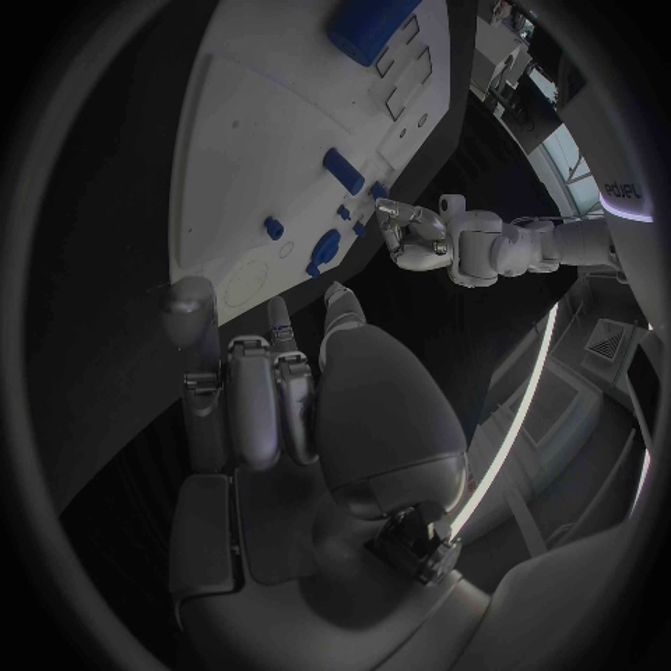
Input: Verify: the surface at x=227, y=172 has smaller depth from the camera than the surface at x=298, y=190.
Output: yes
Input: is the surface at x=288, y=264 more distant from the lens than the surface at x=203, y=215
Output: yes
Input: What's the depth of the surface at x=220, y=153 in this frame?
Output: around 8 cm
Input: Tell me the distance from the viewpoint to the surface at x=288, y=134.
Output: around 10 cm
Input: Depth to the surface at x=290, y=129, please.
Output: around 10 cm
